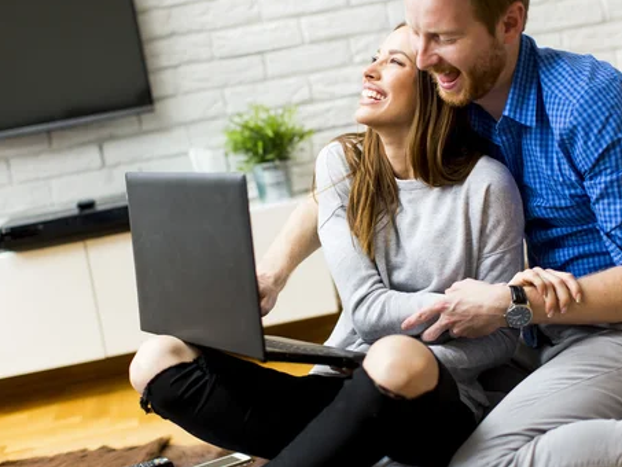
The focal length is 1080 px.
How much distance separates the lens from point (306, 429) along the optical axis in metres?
1.70

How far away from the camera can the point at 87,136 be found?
3.61 meters

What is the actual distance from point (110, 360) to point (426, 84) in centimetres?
201

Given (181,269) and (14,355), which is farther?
(14,355)

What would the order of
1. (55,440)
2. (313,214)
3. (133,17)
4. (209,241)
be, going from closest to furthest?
(209,241) → (313,214) → (55,440) → (133,17)

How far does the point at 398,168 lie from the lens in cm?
195

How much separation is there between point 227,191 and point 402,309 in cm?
39

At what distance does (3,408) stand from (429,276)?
2004 millimetres

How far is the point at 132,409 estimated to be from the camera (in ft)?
10.1

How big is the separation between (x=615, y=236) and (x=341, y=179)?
20.3 inches

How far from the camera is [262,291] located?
77.3 inches

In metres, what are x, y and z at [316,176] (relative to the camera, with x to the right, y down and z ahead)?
(0.01, -0.11, 2.06)

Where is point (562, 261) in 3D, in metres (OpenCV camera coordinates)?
(0.44, 0.05, 1.87)

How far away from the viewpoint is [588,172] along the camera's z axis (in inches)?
68.3

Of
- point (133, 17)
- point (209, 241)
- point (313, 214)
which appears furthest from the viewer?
point (133, 17)

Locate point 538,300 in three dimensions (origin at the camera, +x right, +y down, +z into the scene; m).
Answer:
(0.36, 0.10, 1.70)

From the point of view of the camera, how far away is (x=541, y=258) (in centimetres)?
194

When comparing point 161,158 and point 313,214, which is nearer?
point 313,214

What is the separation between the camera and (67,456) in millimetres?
2635

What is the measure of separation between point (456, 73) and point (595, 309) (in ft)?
1.48

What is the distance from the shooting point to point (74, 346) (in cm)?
329

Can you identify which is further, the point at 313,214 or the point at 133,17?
the point at 133,17

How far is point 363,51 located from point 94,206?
103 centimetres
